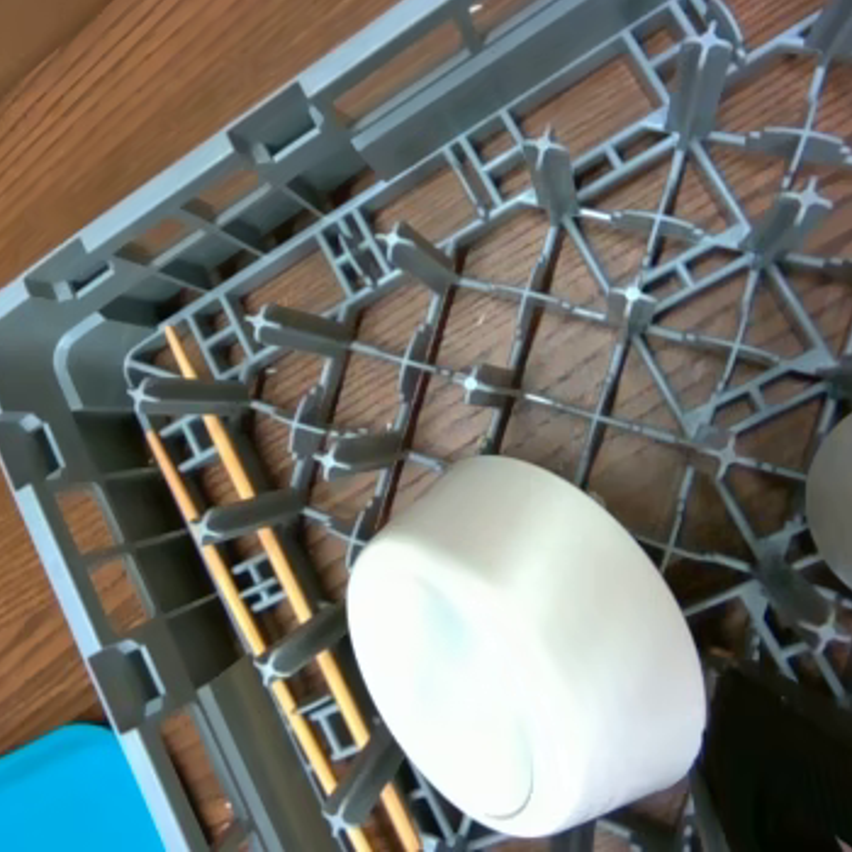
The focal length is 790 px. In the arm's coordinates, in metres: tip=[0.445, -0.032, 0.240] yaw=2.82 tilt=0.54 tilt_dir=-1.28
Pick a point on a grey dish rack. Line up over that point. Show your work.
Grey dish rack: pixel (402, 118)
Where the gripper would land: (484, 540)
Gap right in the picture ≈ -0.038 m
Gap up in the picture ≈ 0.141 m
Picture right, in the arm's axes = (cos(yaw), sin(yaw)) = (cos(2.82), sin(2.82)) = (-0.949, 0.316)
Picture up, in the arm's axes = (-sin(yaw), cos(yaw)) = (-0.316, -0.949)
Move = gap right × picture right + gap up × picture up = -0.038 × (-0.949, 0.316) + 0.141 × (-0.316, -0.949) = (-0.008, -0.146) m
Target = tip + move = (0.445, -0.032) + (-0.008, -0.146) = (0.437, -0.178) m
Distance to move = √((-0.008)² + (-0.146)²) = 0.146 m
Already lined up (within 0.02 m)? 0.146 ≥ 0.02, so no
